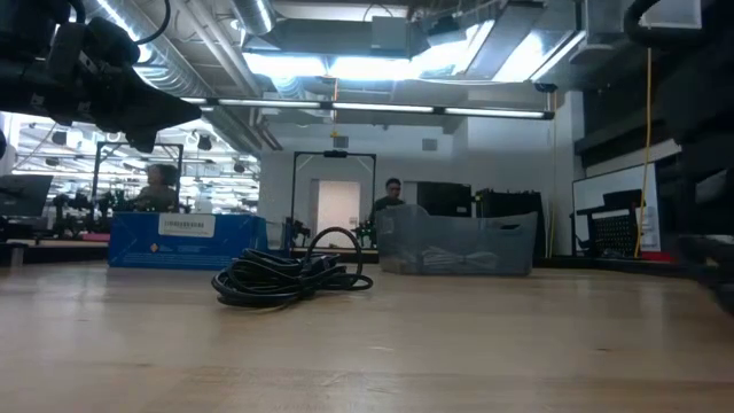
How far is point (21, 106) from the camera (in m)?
0.378
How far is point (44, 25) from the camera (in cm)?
38.8
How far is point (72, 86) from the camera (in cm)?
31.6
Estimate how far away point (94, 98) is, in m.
0.365
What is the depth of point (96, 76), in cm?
35.4
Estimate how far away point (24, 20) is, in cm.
37.6
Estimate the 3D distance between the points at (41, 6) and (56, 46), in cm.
12.5
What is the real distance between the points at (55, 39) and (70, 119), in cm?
10.8
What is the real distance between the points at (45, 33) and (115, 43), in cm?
6.7
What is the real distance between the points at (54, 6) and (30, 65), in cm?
7.6
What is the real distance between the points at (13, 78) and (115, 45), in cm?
9.7
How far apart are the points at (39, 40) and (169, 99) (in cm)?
13.8
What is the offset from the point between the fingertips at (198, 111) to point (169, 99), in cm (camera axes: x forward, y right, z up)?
-1.5, -2.5, 1.0
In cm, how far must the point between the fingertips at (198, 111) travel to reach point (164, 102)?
3.4
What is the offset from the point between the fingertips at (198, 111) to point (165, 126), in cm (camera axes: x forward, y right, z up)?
0.1, -3.8, -1.6
